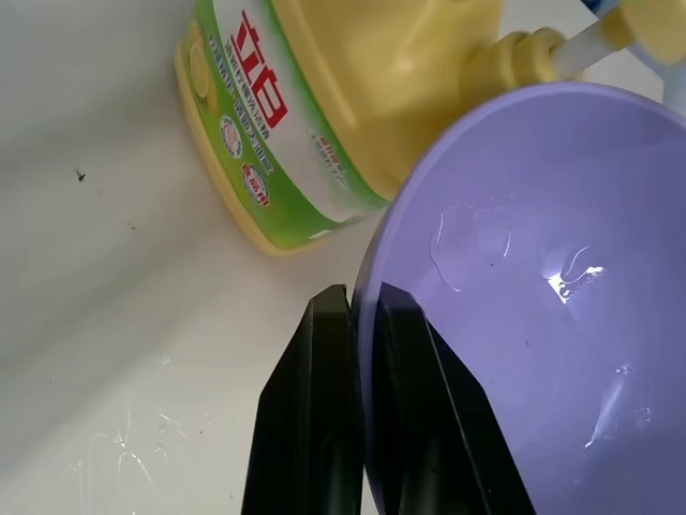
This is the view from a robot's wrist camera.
- Which is farther from the spot the photo was taken from, the surface at 252,90 or the surface at 549,402?
- The surface at 252,90
- Measure the straight-line distance from the surface at 57,184 to the surface at 541,373.
- 0.241 m
- Answer this for the image: the surface at 505,102 closer to the camera than the surface at 413,279? Return a boolean.
- True
